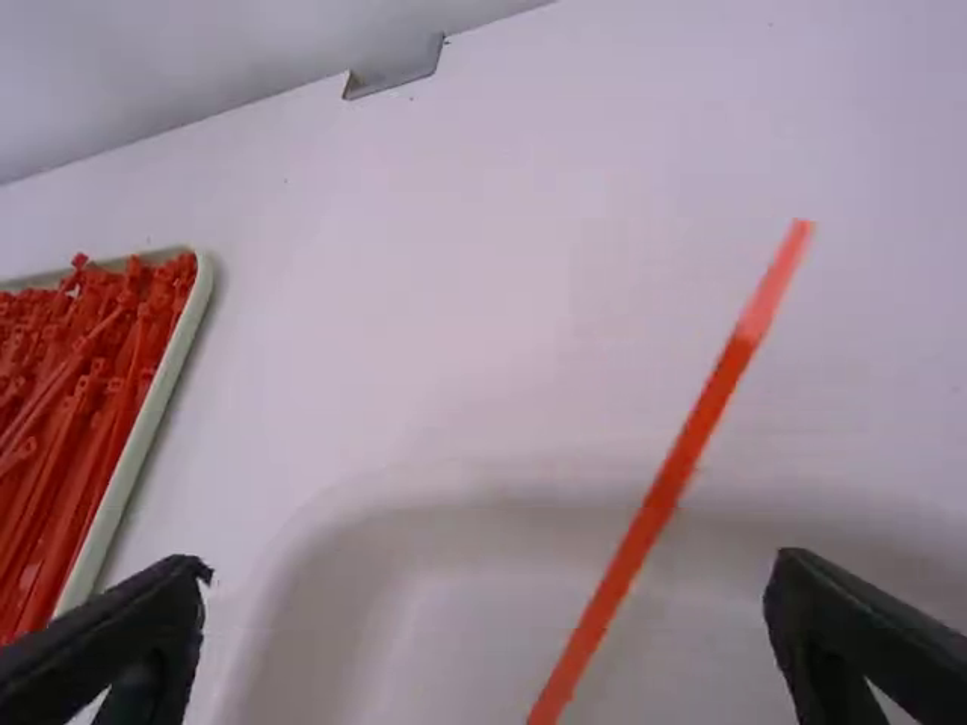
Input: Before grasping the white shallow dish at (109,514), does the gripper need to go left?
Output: Yes.
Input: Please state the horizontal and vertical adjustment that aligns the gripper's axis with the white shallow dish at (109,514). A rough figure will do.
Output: To line the gripper up with the white shallow dish at (109,514) in its own frame, it should move 6 in left and 4 in down.
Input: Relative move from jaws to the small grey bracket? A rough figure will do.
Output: Shift 3 in left, 3 in up and 13 in forward.
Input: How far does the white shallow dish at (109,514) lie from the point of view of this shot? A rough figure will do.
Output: Its depth is about 10 in.
